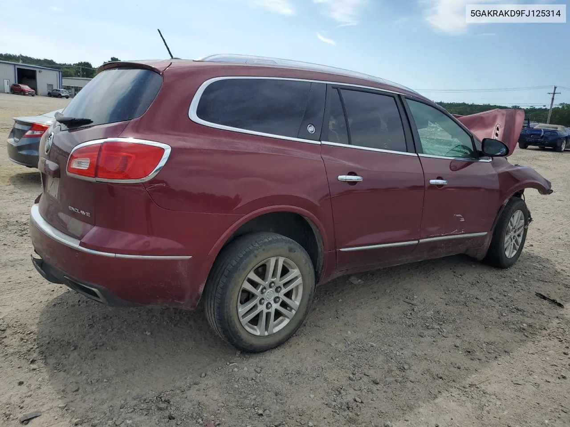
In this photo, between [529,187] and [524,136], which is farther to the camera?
[524,136]

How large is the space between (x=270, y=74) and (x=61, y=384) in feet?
7.39

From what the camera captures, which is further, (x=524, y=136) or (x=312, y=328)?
(x=524, y=136)

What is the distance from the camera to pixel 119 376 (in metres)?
2.64

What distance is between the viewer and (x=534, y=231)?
6578 millimetres

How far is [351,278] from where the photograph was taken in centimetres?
434

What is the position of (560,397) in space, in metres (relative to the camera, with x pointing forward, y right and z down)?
(2.73, 1.67, 1.12)

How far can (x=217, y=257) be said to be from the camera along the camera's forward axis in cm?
276

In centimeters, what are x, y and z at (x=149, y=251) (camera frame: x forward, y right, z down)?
(243, -73, 21)

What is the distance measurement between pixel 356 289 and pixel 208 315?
68.7 inches

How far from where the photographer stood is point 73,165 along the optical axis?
98.3 inches

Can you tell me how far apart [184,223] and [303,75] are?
4.59 feet

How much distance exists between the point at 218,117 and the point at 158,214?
0.70 m

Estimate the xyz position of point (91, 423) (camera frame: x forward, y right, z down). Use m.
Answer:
(2.26, -0.97, 1.05)

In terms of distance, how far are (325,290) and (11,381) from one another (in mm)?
2451

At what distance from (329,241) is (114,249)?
146 cm

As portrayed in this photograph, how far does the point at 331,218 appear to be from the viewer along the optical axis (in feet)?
10.3

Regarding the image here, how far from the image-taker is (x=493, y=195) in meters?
4.47

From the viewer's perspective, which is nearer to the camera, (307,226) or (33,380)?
(33,380)

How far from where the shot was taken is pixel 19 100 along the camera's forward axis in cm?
3938

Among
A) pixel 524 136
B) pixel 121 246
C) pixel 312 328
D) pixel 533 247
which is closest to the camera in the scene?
pixel 121 246

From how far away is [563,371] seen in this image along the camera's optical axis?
301 cm

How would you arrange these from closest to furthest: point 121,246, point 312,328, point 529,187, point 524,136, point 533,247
point 121,246
point 312,328
point 529,187
point 533,247
point 524,136
